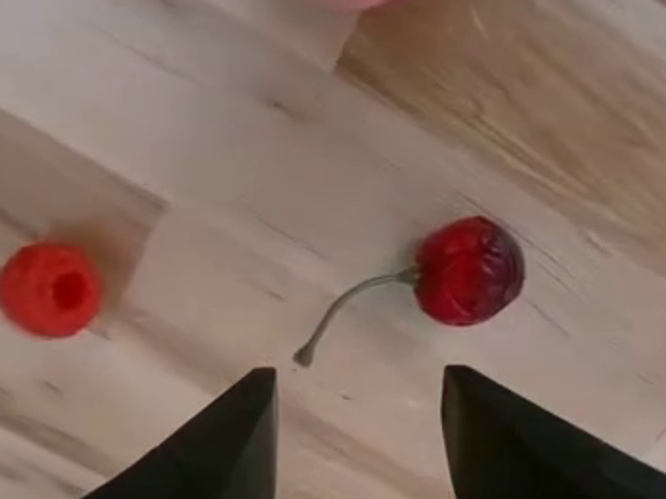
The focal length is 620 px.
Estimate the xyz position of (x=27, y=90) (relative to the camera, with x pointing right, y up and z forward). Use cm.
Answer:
(-7.0, 3.6, 14.0)

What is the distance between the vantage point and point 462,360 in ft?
0.516

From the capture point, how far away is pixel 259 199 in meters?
0.146

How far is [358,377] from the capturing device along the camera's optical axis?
6.34 inches

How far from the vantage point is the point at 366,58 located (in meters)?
0.134

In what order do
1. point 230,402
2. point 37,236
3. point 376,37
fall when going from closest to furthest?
point 230,402
point 376,37
point 37,236

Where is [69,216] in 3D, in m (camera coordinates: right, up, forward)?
(-0.065, 0.008, 0.150)

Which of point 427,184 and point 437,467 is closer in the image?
point 427,184

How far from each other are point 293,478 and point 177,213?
8.3 centimetres

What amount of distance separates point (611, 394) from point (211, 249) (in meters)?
0.107

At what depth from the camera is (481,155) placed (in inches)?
5.50

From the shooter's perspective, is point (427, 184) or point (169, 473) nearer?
point (169, 473)

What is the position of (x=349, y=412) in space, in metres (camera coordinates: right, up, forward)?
(0.004, -0.044, 0.165)

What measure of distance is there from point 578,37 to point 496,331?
6.8 cm

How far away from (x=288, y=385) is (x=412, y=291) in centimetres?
4.2

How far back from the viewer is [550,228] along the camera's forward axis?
0.144 metres

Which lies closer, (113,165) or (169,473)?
(169,473)

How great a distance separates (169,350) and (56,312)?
1.31 inches

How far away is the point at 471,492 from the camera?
0.291ft

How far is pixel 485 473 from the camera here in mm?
84

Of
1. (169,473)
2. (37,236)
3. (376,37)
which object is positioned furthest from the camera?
(37,236)

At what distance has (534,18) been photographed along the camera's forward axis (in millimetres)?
129

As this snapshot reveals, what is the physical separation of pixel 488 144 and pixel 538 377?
61 mm
